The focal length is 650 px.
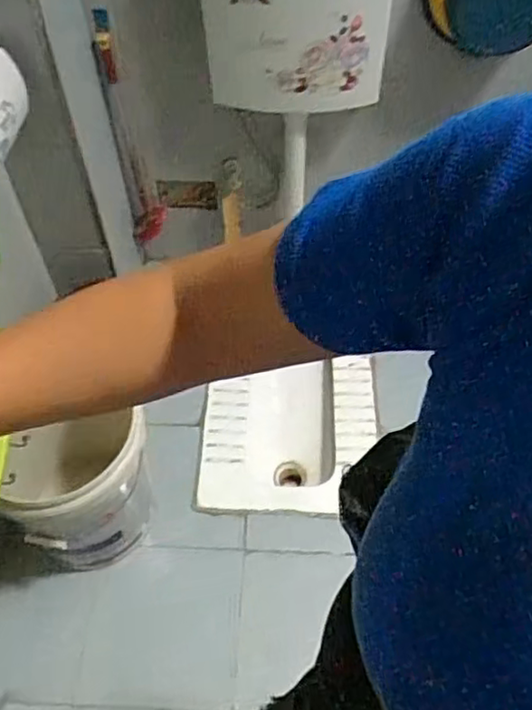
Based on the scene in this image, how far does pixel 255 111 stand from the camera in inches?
57.45

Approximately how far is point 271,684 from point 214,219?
1224mm

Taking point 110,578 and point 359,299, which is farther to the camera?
point 110,578

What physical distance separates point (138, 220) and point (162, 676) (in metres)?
1.123

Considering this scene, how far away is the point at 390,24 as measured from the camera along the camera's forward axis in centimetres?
134.8

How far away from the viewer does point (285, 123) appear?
149.5cm

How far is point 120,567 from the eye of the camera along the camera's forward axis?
4.602ft

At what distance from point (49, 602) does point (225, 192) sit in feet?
3.647

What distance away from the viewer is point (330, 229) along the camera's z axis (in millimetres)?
310

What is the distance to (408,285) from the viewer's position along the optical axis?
1.030 ft

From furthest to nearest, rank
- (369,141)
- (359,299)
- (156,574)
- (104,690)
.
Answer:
(369,141)
(156,574)
(104,690)
(359,299)

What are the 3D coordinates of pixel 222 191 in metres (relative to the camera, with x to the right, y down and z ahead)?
(-0.123, -0.459, 1.797)

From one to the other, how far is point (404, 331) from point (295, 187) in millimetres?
1439

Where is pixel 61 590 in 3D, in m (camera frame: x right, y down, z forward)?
(-0.418, 0.479, 1.362)

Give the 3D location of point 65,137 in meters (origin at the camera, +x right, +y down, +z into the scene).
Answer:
(-0.437, -0.475, 1.391)

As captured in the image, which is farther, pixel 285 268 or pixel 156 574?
pixel 156 574

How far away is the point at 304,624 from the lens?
134.4 centimetres

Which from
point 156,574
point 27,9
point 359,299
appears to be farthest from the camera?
point 156,574

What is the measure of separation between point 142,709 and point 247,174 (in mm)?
1217

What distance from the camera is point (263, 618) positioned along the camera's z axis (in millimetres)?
1355

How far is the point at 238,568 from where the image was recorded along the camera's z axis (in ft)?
4.658

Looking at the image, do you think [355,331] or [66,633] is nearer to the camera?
[355,331]

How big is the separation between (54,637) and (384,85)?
1.369 metres
